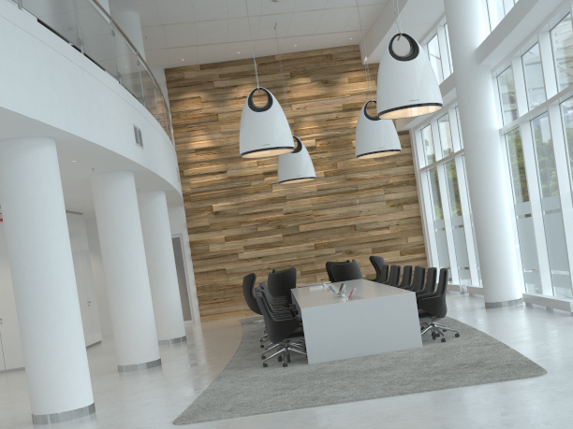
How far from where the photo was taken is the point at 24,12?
9426 mm

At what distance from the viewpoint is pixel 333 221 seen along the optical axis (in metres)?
21.9

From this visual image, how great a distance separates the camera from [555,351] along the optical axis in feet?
28.7

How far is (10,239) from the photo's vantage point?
9.25 m

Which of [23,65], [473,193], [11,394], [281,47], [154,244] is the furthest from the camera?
[281,47]

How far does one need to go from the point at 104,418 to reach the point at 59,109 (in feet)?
10.9

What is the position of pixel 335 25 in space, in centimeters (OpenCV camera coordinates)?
(119, -449, 2005)

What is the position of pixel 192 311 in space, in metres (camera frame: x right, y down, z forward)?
(-2.47, 2.58, 22.04)

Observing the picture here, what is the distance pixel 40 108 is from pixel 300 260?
1381cm

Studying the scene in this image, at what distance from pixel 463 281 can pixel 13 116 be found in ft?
44.6

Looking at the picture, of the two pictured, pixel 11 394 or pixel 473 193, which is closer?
pixel 11 394

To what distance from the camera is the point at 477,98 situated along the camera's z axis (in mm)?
14548

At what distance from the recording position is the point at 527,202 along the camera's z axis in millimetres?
14460

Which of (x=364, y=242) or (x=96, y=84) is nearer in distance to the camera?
(x=96, y=84)

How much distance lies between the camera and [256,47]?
69.4ft

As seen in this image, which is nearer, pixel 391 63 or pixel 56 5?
pixel 56 5

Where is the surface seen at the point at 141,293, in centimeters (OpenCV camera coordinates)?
(-224, 123, 1307)

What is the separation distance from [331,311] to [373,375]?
1.79 meters

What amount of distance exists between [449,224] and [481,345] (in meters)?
10.3

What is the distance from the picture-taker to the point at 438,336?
11.4 meters

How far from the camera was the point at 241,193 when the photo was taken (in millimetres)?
22024

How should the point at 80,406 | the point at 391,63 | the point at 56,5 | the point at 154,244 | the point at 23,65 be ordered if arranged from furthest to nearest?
the point at 154,244 > the point at 391,63 > the point at 56,5 > the point at 80,406 > the point at 23,65

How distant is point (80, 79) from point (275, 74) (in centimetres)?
1246
